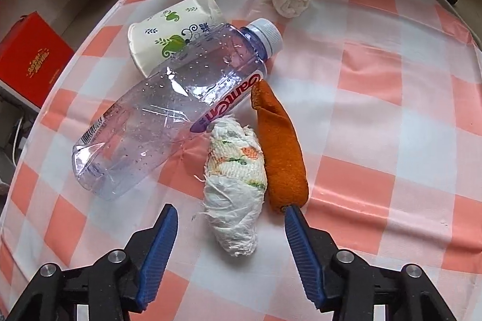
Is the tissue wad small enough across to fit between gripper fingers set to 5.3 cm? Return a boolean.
True
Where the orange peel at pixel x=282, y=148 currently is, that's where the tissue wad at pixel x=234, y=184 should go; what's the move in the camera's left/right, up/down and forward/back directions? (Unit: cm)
Right 3.0 cm, then up 2.0 cm, then forward 1.6 cm.
